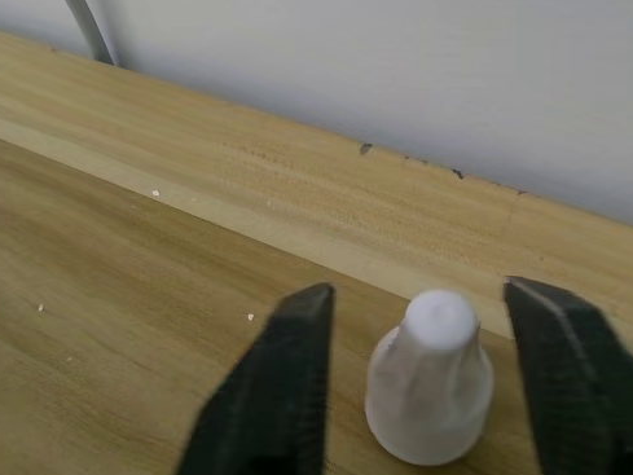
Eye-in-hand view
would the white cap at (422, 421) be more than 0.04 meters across No.
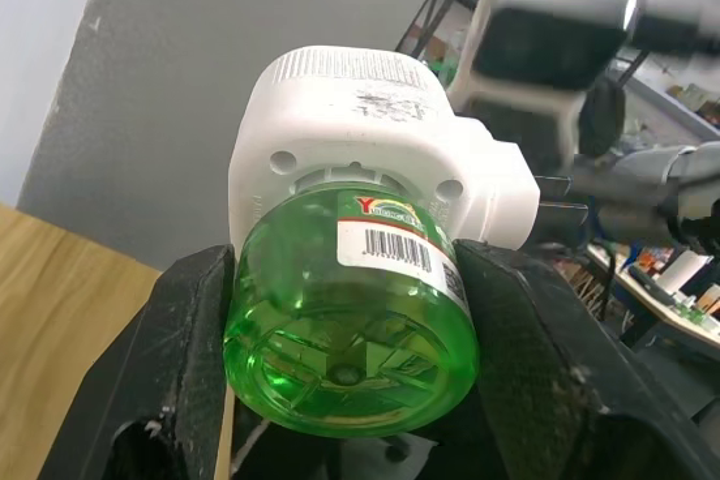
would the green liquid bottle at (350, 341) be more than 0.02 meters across Yes.
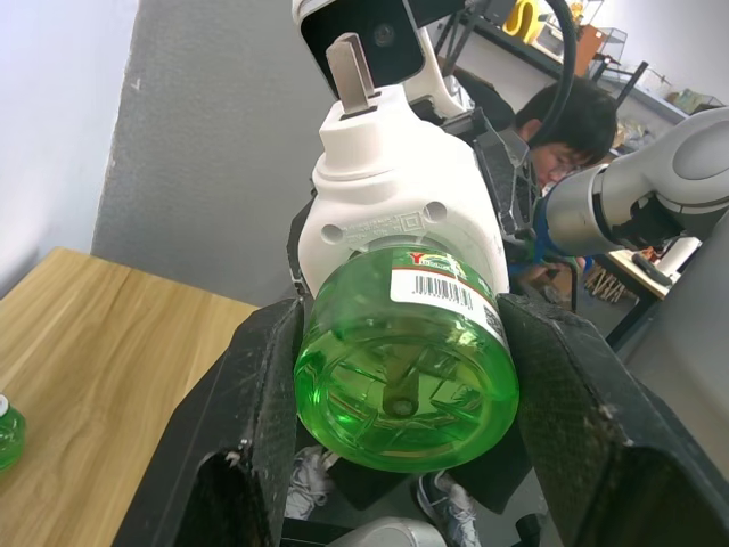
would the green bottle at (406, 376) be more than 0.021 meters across Yes.
